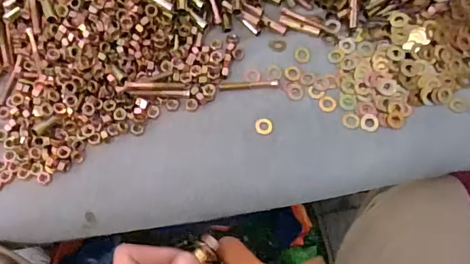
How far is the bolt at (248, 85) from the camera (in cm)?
43.8
